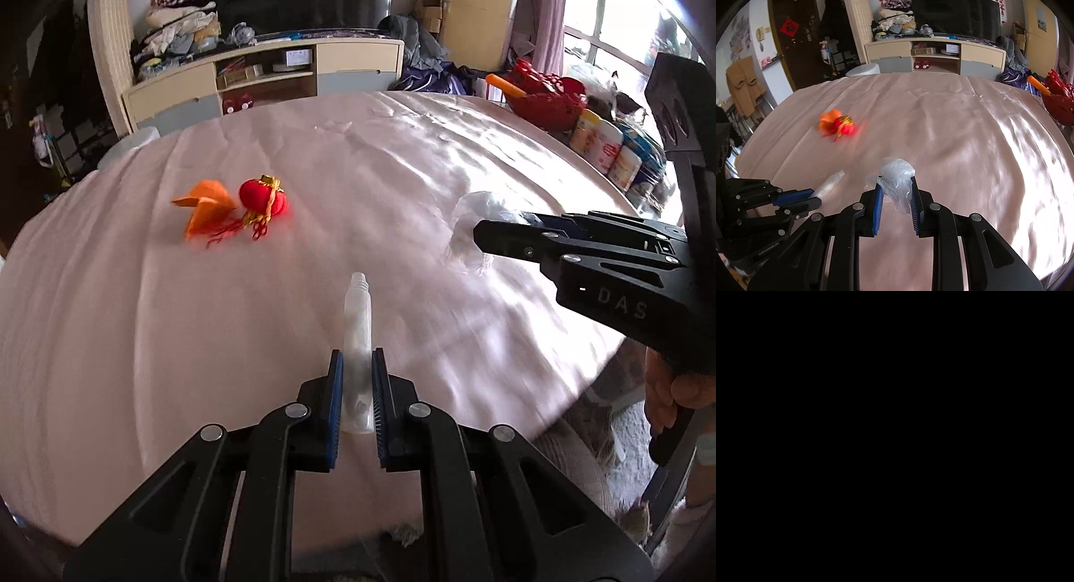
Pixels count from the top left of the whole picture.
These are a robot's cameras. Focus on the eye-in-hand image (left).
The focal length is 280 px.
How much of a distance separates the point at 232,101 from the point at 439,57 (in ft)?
4.028

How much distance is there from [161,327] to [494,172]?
0.328m

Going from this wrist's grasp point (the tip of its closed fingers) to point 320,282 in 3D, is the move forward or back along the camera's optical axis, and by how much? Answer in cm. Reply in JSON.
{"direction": "forward", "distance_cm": 3.0}

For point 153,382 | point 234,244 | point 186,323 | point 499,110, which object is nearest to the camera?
point 153,382

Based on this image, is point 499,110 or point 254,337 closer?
point 254,337

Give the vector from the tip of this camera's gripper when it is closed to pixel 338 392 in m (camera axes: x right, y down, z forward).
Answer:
(-0.007, 0.001, -0.041)

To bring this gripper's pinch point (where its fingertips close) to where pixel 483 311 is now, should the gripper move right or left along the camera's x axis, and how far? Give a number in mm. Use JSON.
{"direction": "right", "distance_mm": 75}

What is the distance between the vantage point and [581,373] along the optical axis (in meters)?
0.128

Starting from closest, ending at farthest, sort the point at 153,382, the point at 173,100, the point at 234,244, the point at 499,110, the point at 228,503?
the point at 228,503 → the point at 153,382 → the point at 234,244 → the point at 499,110 → the point at 173,100

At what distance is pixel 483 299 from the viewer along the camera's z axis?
0.519ft

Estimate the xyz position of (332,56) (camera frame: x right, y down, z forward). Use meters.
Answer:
(-0.137, -1.155, 1.009)

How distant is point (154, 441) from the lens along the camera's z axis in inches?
3.77

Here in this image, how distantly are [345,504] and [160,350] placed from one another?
0.417ft

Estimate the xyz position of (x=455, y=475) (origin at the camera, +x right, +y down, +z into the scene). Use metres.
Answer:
(0.022, 0.042, 0.048)

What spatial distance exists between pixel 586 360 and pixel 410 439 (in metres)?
0.152

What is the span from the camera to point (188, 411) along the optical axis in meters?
0.109

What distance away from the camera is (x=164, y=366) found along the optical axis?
0.396 ft

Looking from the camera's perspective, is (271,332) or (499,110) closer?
(271,332)

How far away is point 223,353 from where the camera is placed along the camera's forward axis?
13.0 cm

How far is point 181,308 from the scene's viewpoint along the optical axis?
143 millimetres

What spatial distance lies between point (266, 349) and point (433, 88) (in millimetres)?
1660

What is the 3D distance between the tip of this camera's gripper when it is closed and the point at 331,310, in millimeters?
33

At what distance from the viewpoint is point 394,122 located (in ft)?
1.042

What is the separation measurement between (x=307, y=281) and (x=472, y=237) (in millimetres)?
97

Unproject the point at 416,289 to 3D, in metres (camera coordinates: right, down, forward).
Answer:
(0.034, 0.001, 0.160)

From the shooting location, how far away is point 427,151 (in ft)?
0.881
